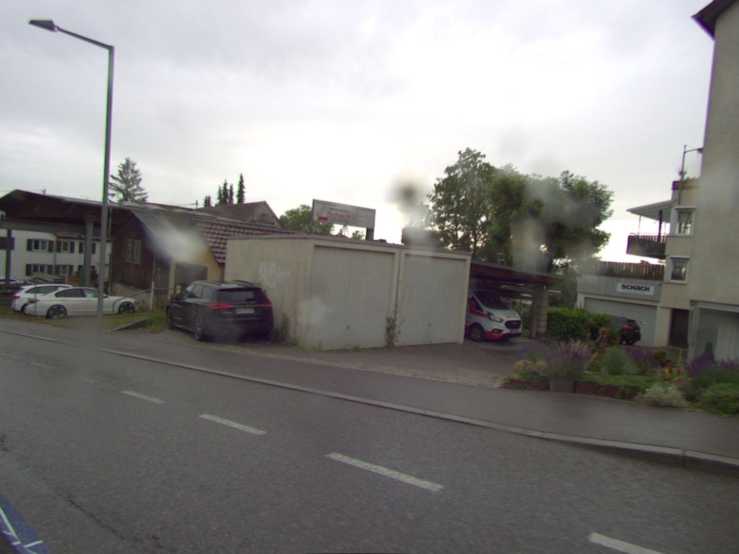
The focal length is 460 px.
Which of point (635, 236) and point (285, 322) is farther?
point (635, 236)

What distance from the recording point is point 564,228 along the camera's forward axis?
18849mm

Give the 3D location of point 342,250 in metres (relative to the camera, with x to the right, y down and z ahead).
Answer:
(-0.69, -0.66, 11.99)

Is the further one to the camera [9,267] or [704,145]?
[9,267]

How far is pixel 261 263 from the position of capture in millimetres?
13472

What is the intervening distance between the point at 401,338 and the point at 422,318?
3.08 ft

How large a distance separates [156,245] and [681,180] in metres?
28.0

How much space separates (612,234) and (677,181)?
10511 mm

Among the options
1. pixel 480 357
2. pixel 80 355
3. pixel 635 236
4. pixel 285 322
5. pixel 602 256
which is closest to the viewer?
pixel 80 355

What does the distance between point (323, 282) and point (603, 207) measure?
1278 centimetres

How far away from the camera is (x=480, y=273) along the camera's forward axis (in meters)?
17.4

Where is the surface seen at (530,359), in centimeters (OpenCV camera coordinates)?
(526, 261, 1515)

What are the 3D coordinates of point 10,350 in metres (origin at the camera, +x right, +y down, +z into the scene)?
(-8.40, 1.67, 10.63)

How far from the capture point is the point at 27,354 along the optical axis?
994 cm

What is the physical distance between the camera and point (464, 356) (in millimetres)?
13402

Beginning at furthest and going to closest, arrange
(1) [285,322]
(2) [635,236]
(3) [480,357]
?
(2) [635,236] > (3) [480,357] > (1) [285,322]

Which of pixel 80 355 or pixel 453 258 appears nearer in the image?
pixel 80 355

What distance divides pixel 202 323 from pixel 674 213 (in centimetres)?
2617

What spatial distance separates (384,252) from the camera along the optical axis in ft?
42.2

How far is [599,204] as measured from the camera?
60.5ft

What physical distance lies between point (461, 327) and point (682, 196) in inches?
740

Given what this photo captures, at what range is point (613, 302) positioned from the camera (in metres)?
28.7

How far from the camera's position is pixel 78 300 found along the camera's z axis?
20.6 metres
